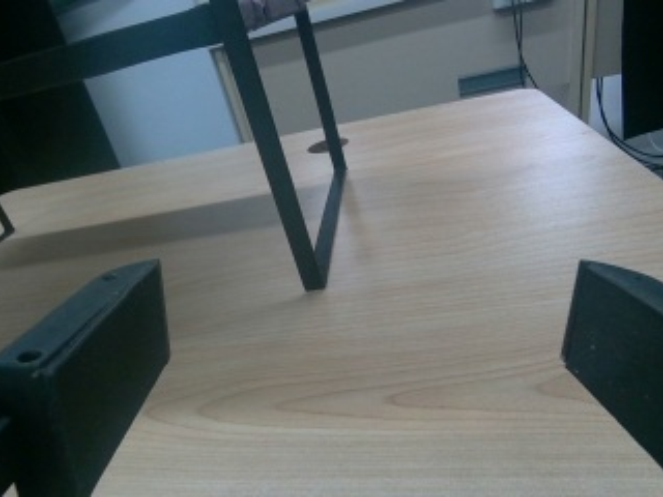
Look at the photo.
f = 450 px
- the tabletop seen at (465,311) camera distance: 7.7 in
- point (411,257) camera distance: 9.6 in
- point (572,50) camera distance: 56.3 in
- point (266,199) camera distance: 14.6 in
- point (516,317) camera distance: 7.3 in
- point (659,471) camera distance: 4.8 in
